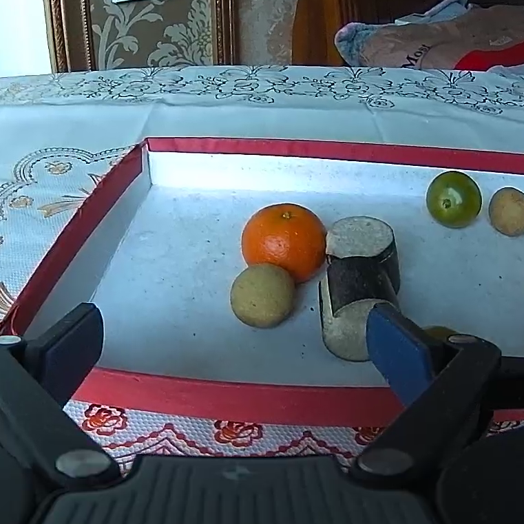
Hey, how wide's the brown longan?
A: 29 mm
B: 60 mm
A
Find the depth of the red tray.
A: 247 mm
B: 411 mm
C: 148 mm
A
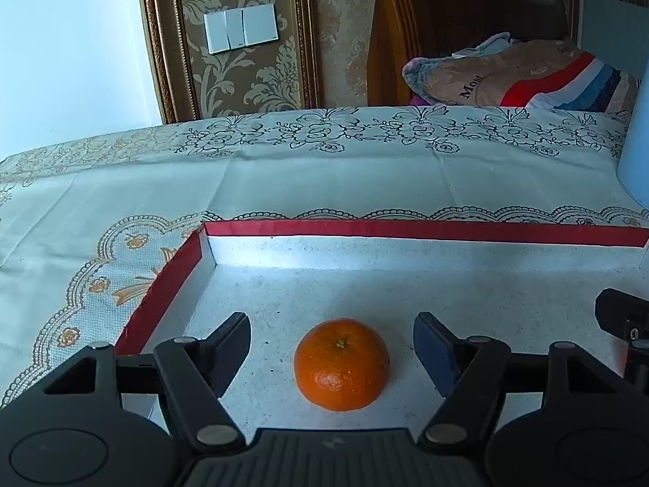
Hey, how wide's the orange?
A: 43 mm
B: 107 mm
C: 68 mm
A
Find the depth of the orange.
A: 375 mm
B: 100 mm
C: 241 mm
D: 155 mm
D
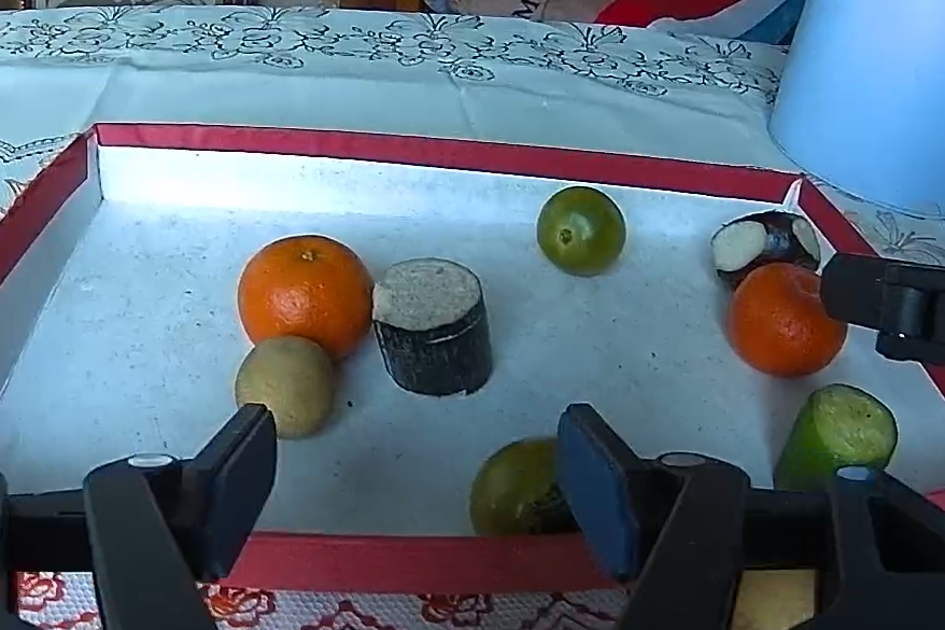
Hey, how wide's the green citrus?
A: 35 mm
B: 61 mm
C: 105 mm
A
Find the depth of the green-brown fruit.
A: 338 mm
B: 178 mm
B
